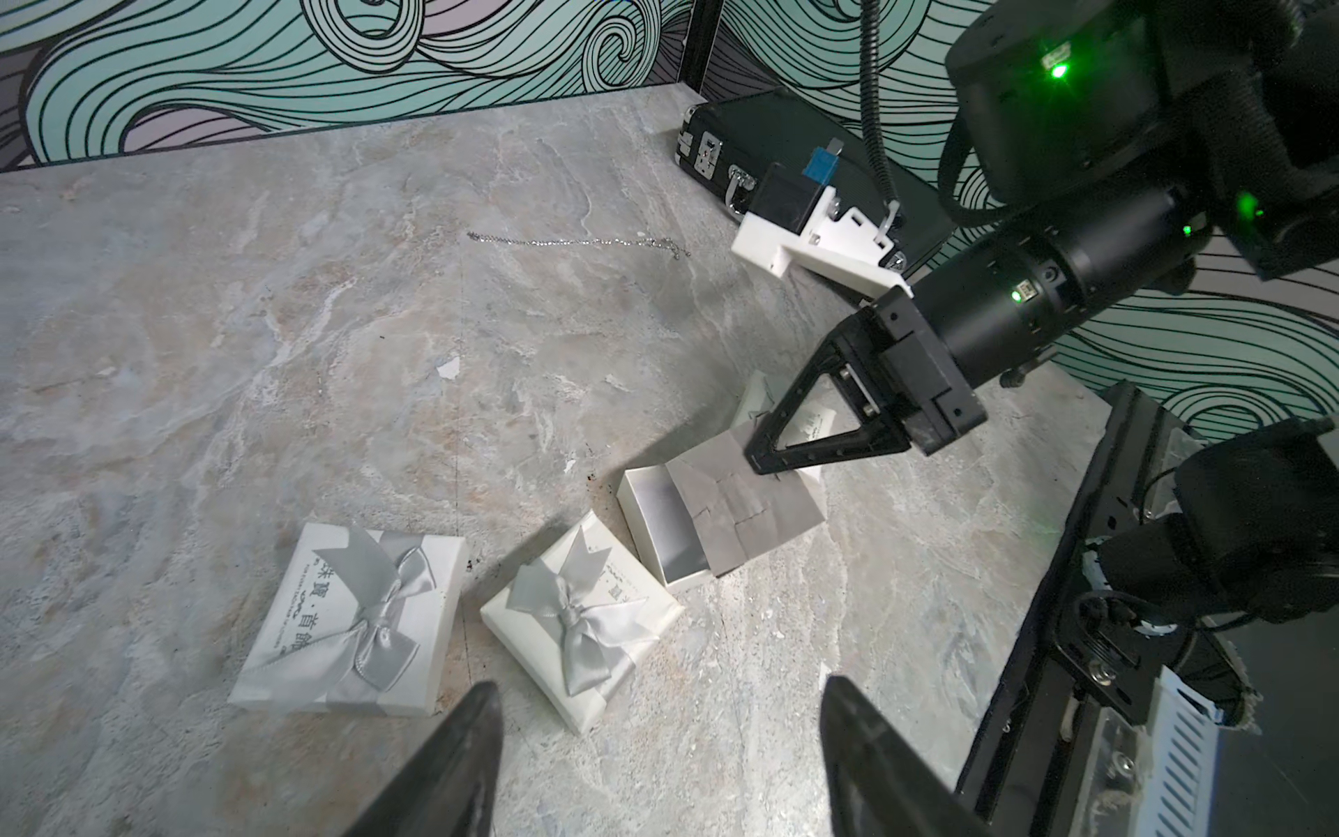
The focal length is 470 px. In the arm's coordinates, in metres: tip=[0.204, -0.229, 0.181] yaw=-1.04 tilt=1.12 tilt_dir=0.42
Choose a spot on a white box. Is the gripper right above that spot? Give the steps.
White box: pixel (314, 612)
Where the gripper would land: (578, 757)
Error right in the image ≈ -0.125 m
Error up in the image ≈ 0.046 m
Image right, in the arm's axes = (cos(yaw), sin(yaw)) = (cos(-1.04), sin(-1.04)) = (0.506, -0.862)
Image up, in the arm's axes = (-sin(yaw), cos(yaw)) = (0.862, 0.506)
Move = error right * image right + error up * image up = -0.125 * (0.506, -0.862) + 0.046 * (0.862, 0.506) = (-0.024, 0.131) m
Goal = tip + move = (0.204, -0.229) + (-0.024, 0.131) = (0.180, -0.098) m
Distance to move = sqrt((-0.024)^2 + 0.131^2) = 0.133 m
Lined up (within 0.02 m)? 0.133 >= 0.02, so no
